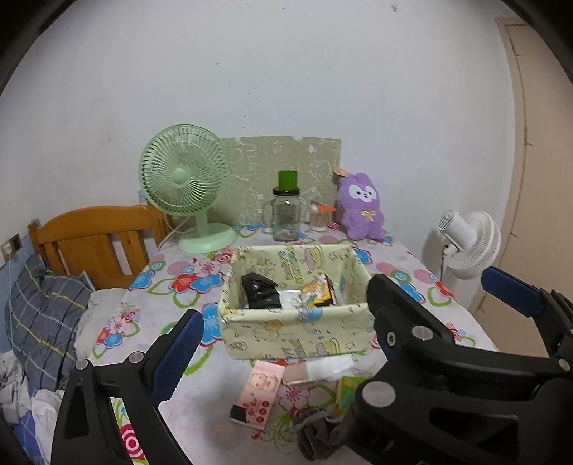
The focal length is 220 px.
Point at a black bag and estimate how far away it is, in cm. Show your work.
Location: (260, 290)
Edges: (245, 294), (276, 288)
Size in the image = √((276 − 245)² + (294 − 288)²) = 32 px
True size ≈ 5.1 cm
Distance = focal length × true size ÷ size in the image = 220 × 5.1 ÷ 32 = 35.1 cm
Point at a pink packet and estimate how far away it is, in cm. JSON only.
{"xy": [261, 390], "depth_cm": 22.6}
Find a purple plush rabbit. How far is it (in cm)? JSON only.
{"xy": [362, 207], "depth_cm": 61.1}
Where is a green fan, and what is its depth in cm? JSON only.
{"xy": [186, 179], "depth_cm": 41.7}
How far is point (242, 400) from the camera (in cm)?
21.2
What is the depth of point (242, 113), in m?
0.561
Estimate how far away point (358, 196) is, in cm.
61.9
